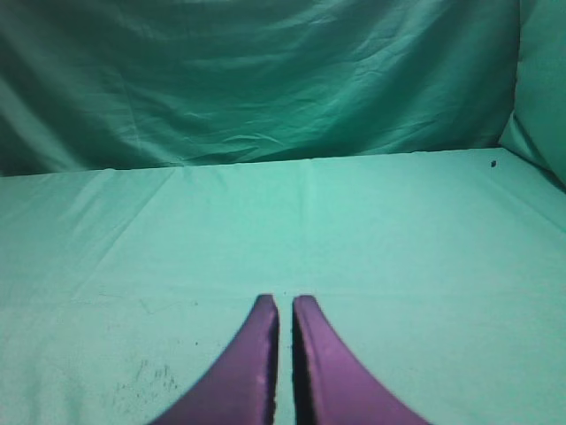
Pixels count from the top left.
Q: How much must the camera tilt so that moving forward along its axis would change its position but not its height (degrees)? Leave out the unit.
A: 28
